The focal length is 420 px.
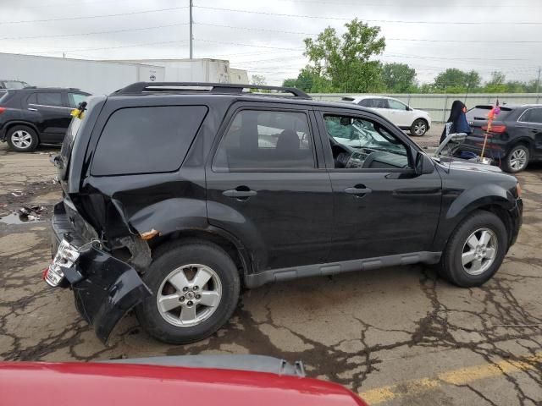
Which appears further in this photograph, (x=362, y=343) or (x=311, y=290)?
(x=311, y=290)

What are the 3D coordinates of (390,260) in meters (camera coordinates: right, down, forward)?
(1.07, 0.52, 3.72)

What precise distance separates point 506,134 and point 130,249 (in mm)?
9901

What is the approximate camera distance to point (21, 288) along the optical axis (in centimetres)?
387

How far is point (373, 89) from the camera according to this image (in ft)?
124

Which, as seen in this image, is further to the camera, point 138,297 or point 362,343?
point 362,343

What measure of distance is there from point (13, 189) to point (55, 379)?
7.39 meters

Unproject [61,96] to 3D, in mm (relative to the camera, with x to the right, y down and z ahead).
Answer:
(-5836, -2959, 11594)

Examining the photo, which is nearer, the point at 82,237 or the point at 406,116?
the point at 82,237

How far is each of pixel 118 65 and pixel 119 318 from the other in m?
21.6

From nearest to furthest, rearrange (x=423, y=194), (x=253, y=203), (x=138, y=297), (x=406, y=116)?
(x=138, y=297) < (x=253, y=203) < (x=423, y=194) < (x=406, y=116)

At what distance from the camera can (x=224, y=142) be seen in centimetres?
308

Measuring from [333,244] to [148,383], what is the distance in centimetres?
232

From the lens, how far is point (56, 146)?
504 inches

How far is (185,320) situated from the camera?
3047mm

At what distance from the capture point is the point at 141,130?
2.91 m

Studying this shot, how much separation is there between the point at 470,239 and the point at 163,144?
2.97 metres

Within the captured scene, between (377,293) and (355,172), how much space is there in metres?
1.27

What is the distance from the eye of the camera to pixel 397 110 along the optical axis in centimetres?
1755

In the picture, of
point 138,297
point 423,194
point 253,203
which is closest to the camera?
point 138,297

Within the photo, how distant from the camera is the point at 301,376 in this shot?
150 cm

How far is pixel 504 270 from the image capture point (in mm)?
4641

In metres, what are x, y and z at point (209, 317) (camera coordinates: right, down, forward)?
(-0.46, 0.86, 3.11)
